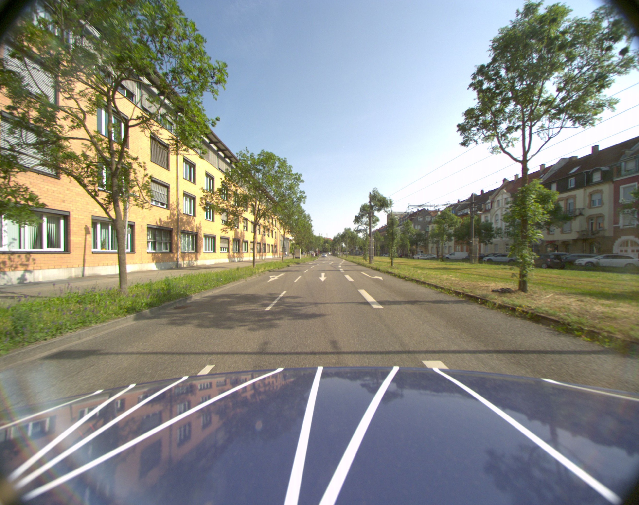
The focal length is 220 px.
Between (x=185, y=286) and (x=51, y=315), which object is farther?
(x=185, y=286)

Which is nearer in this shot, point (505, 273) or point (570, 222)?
point (505, 273)

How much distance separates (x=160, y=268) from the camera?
56.4ft

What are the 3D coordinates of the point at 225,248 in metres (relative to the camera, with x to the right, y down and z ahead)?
(-12.53, -0.82, 29.62)

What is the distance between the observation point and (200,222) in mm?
22603

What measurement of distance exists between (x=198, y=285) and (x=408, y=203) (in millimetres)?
23839

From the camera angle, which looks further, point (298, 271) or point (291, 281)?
point (298, 271)

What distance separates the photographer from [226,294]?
9.52 metres

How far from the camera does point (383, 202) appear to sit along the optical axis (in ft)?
61.1

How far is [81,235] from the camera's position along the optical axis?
456 inches

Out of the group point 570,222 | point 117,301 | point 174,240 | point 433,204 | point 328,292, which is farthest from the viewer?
point 570,222

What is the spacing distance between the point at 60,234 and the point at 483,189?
77.0 metres

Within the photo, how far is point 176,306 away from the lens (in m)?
7.02

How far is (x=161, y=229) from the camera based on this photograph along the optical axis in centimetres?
1737

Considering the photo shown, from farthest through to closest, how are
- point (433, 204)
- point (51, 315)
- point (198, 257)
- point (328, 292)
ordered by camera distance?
point (433, 204) → point (198, 257) → point (328, 292) → point (51, 315)

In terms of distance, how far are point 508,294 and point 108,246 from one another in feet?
64.1

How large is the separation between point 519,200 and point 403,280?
6431 mm

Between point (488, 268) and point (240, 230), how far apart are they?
3037cm

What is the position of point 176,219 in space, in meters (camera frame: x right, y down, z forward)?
(-12.22, -2.97, 18.97)

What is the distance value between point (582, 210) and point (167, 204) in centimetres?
5237

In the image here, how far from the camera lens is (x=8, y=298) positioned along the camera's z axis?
23.8ft

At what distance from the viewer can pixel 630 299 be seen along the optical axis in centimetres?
682

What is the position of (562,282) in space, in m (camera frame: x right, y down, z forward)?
(11.10, 1.28, 10.31)
